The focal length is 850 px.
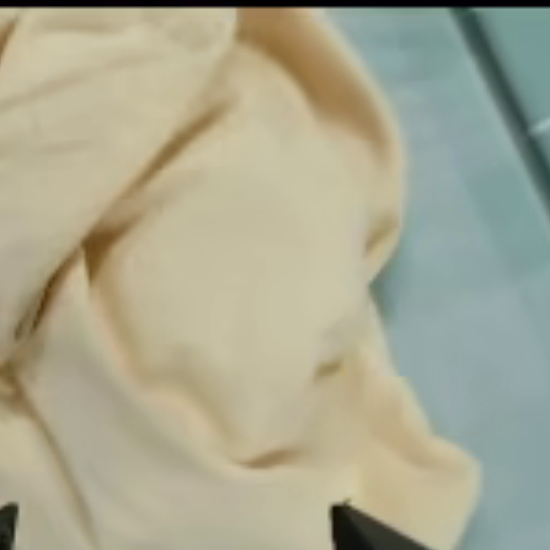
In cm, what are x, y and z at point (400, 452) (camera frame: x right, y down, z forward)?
(4.2, 6.0, 28.9)

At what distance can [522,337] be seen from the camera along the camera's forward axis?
30.9 cm

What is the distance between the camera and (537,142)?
1.071 ft

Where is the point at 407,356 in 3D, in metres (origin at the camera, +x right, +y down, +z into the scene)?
(0.047, 0.029, 0.307)

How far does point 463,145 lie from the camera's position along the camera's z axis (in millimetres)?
326

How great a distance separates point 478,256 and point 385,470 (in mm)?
85

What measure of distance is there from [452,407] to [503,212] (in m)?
0.074

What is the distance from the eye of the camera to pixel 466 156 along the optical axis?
0.325 metres

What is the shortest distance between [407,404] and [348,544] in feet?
0.379

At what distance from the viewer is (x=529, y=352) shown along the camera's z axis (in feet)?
1.003

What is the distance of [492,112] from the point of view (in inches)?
12.96

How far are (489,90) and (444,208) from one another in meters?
0.047

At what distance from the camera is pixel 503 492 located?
0.961 feet

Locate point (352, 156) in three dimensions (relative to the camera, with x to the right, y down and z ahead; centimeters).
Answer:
(2.7, -4.1, 31.0)

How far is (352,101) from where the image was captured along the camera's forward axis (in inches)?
12.18

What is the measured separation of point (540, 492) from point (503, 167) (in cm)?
11.6

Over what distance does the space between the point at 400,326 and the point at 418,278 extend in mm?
19

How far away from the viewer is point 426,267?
0.315 m
